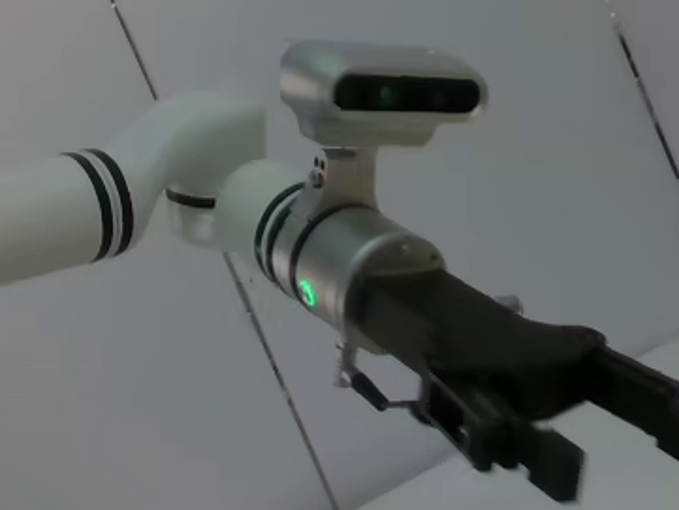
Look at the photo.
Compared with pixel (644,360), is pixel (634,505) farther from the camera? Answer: No.
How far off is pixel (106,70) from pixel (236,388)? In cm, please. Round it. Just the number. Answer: 28
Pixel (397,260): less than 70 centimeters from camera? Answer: Yes.
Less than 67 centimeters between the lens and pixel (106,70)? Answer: No.
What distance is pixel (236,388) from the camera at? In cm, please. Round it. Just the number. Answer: 95
